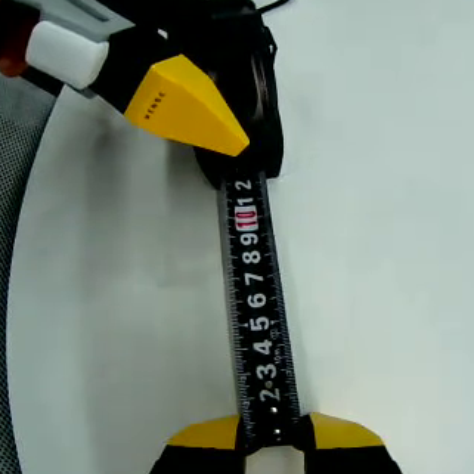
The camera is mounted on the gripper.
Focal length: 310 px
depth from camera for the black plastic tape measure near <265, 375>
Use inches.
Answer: ~4.6 inches.
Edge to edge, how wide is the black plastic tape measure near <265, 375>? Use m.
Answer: ~0.022 metres.
